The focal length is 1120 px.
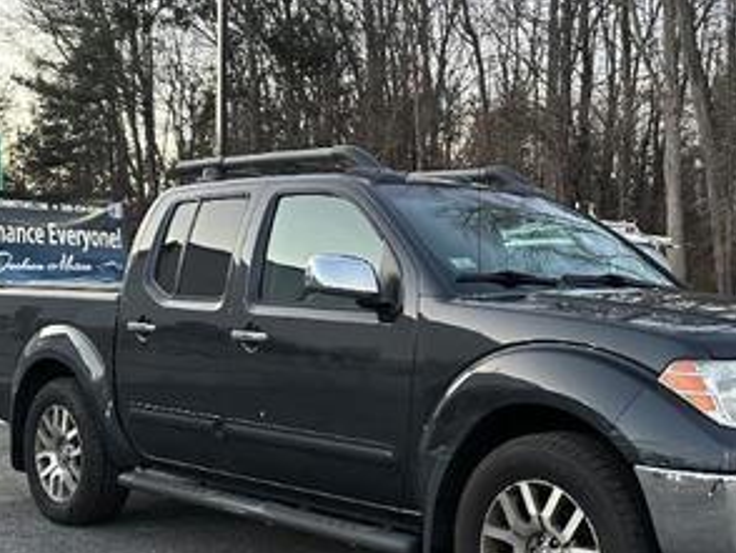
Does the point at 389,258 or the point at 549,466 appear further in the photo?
the point at 389,258

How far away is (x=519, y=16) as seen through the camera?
30730mm

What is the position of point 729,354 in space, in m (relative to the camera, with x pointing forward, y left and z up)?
(3.41, -1.13, -0.24)

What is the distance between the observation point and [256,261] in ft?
16.4

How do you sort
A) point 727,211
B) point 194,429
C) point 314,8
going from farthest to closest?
point 314,8, point 727,211, point 194,429

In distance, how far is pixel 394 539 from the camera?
4085mm

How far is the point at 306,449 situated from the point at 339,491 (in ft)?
0.75

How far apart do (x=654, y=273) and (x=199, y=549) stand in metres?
2.59

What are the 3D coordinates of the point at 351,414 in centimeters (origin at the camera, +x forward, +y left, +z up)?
(436, 6, -54)

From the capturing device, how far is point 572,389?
11.8ft

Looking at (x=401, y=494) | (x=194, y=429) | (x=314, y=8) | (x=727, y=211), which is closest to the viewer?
(x=401, y=494)

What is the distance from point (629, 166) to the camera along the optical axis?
31.8 m

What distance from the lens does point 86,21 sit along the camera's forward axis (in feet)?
120

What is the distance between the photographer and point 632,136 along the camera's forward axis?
31517 millimetres

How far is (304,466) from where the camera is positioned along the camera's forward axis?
180 inches

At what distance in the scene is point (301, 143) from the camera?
113 feet

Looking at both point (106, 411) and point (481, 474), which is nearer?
point (481, 474)

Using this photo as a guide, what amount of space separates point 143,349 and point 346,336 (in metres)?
1.41

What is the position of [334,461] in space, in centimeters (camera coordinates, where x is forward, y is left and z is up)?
(443, 13, -74)

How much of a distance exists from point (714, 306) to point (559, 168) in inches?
975

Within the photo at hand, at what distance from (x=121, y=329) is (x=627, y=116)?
89.2ft

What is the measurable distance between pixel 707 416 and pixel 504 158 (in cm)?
2564

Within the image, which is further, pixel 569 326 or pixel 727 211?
pixel 727 211
